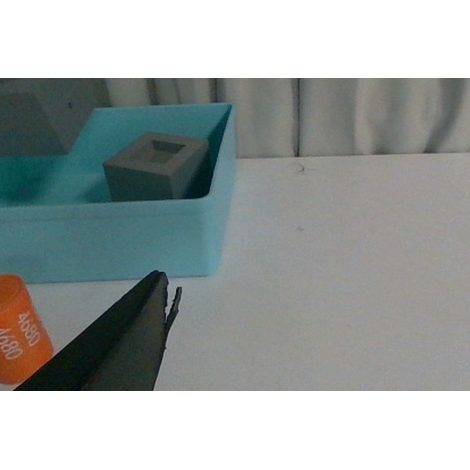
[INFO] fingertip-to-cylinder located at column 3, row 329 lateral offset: left 23 centimetres
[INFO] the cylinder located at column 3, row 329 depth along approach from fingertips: 16 centimetres
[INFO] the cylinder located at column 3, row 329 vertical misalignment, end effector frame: down 20 centimetres
